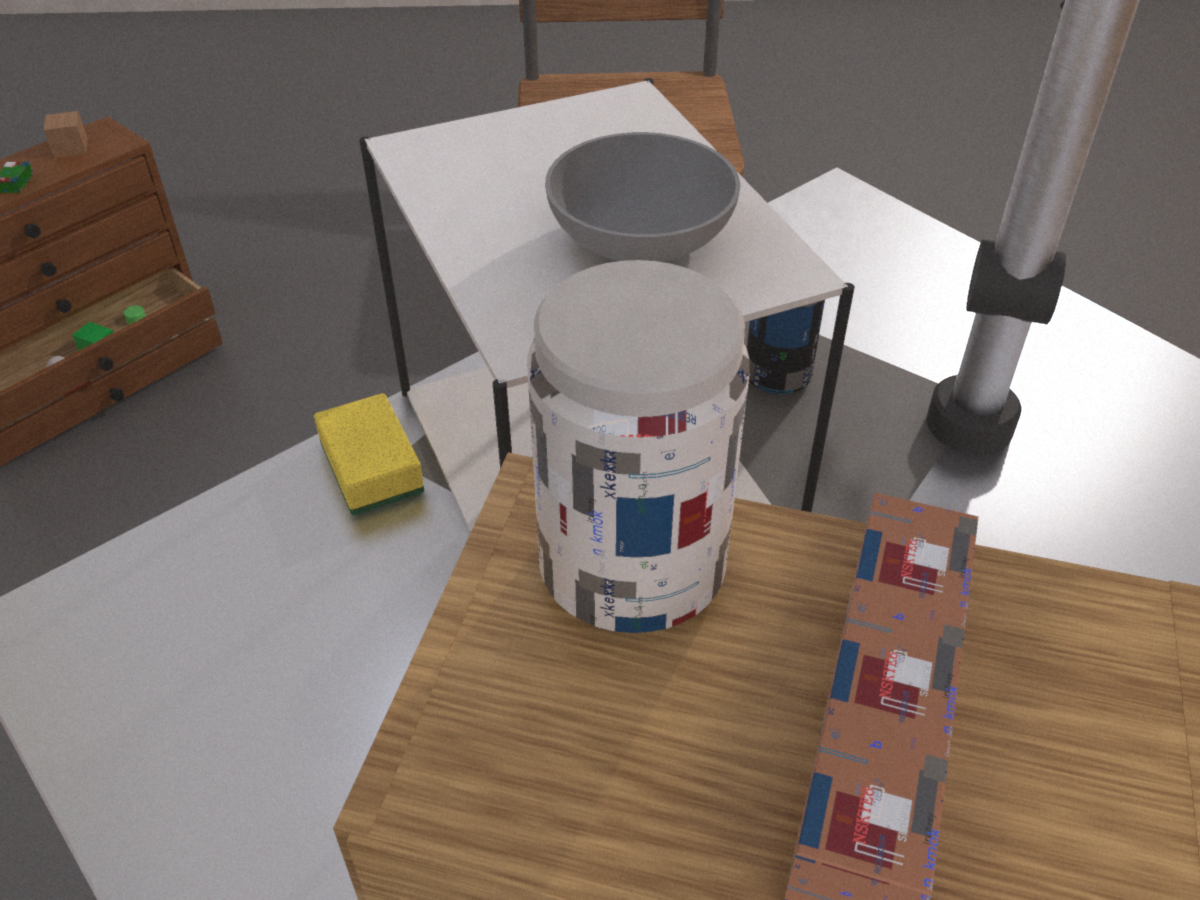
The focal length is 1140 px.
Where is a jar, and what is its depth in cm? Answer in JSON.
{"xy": [636, 441], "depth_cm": 41.0}
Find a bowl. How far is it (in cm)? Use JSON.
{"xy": [642, 195], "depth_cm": 78.8}
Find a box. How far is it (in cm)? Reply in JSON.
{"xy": [889, 711], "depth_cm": 42.4}
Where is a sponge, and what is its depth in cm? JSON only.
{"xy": [369, 453], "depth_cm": 93.6}
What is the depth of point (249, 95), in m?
3.334
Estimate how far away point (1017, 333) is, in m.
0.904
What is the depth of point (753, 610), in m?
0.507
